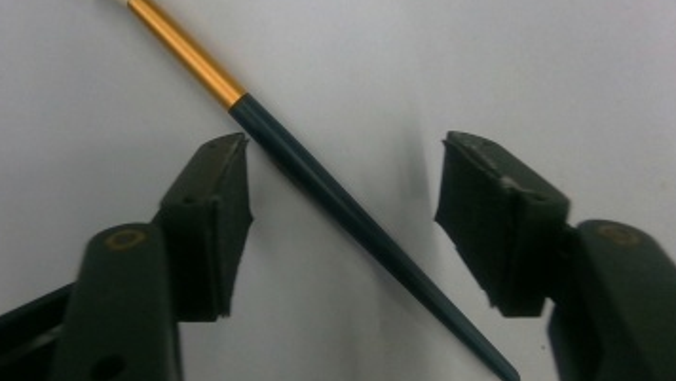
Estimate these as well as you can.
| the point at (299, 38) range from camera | 11.1 centimeters. |
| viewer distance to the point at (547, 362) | 12.7 centimeters. |
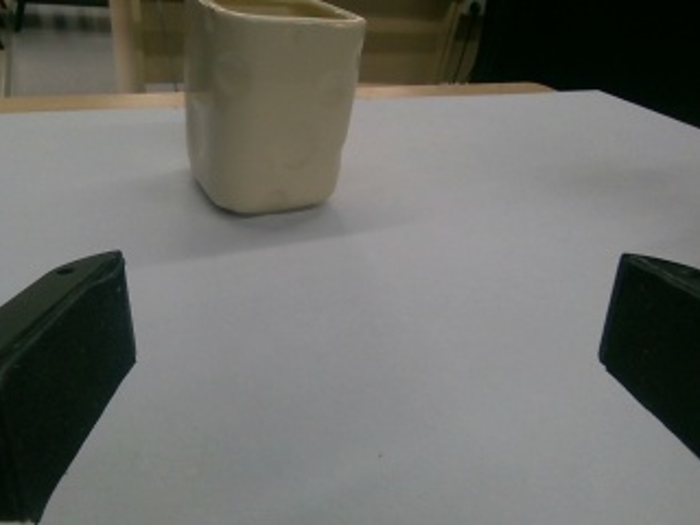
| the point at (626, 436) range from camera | 19.8 centimeters. |
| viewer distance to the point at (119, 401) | 16.7 centimeters. |
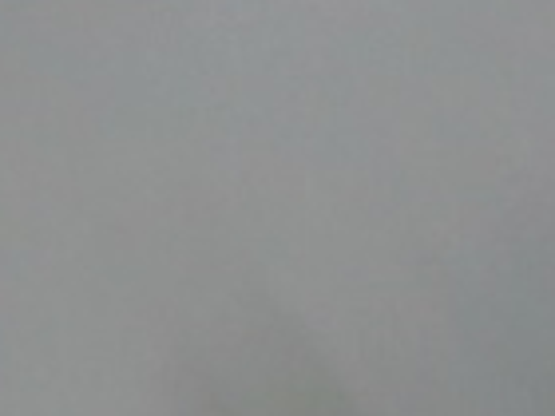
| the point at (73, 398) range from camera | 20.6 centimeters. |
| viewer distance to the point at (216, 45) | 28.4 centimeters. |
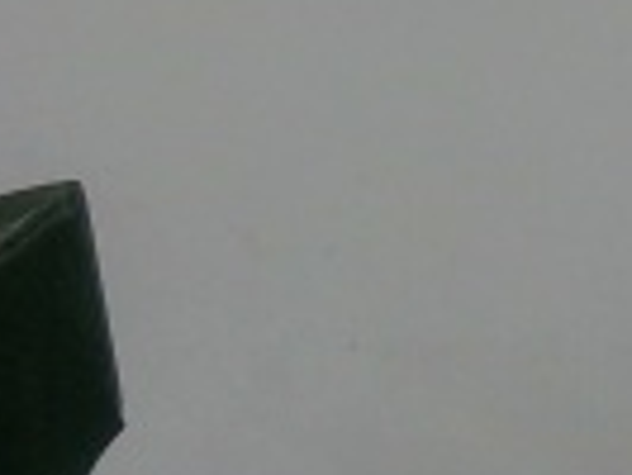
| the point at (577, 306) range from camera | 20.8 centimeters. |
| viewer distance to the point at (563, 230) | 22.7 centimeters. |
